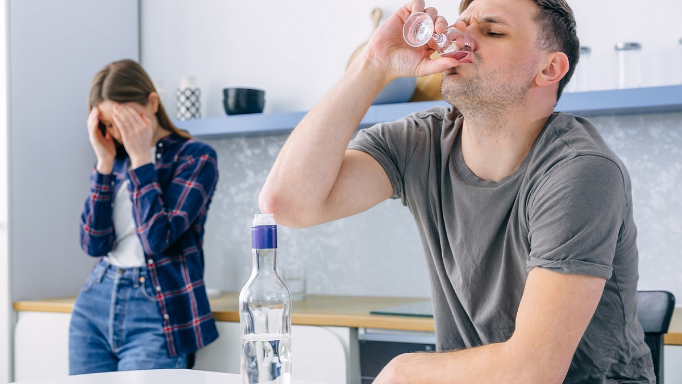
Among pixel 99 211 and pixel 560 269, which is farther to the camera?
pixel 99 211

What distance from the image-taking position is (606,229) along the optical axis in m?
1.18

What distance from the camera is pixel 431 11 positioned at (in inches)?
54.5

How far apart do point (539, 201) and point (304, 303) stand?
1.70m

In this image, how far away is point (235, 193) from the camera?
3324mm

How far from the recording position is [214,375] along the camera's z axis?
1.37m

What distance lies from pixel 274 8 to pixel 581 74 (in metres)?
1.39

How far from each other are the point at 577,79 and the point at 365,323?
114 centimetres

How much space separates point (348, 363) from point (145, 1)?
2.15 meters

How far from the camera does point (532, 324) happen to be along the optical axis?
1.14m

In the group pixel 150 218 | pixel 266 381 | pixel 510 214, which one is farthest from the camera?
pixel 150 218

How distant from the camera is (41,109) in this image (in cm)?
314

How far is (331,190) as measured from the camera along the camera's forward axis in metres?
1.46

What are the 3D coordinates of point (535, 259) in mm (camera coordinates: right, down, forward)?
(314, 109, 1186)

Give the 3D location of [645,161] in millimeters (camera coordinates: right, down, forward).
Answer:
(1080, -109, 2600)

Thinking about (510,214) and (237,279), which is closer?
(510,214)

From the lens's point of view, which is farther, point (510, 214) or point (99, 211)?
point (99, 211)

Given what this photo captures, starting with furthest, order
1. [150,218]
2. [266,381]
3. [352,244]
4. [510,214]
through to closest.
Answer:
[352,244], [150,218], [510,214], [266,381]

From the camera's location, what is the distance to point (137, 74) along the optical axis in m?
2.46

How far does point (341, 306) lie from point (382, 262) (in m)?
0.40

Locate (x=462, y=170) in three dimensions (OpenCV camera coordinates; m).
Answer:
(0.24, -0.04, 1.46)

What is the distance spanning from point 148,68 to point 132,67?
1.16 m

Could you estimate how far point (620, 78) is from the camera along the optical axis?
2502mm
